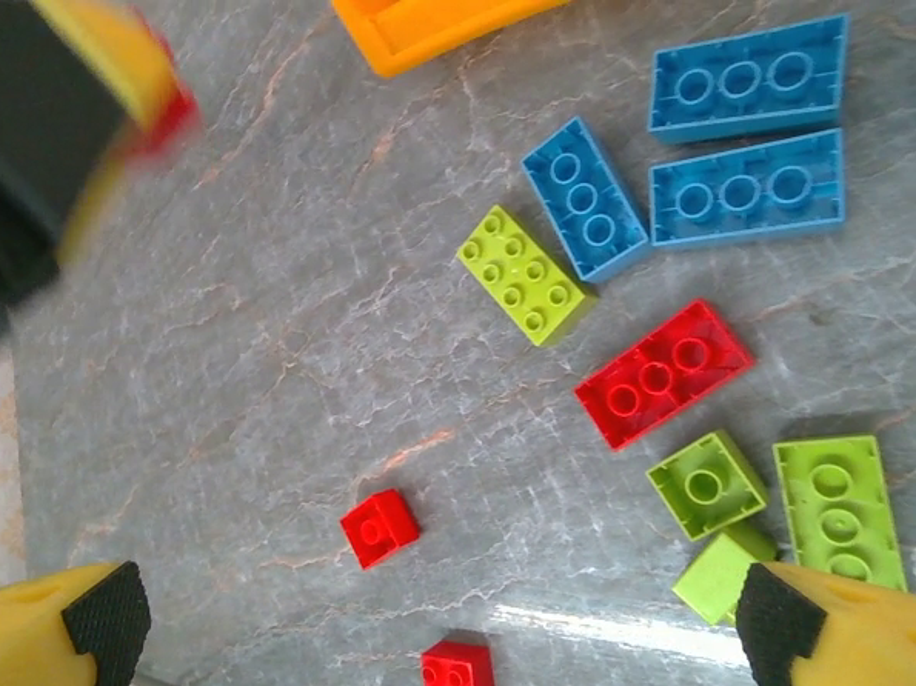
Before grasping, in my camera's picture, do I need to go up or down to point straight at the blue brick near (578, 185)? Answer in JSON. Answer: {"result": "up"}
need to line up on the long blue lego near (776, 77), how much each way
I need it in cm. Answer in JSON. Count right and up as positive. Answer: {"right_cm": 12.1, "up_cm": 7.1}
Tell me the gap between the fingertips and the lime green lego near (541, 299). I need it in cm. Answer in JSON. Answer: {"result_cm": 19.4}
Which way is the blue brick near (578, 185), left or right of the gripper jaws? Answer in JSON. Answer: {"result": "right"}
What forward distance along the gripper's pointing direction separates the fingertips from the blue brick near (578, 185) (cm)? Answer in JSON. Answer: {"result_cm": 19.5}
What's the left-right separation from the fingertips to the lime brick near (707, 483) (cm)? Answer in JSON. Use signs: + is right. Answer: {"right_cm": 10.5}
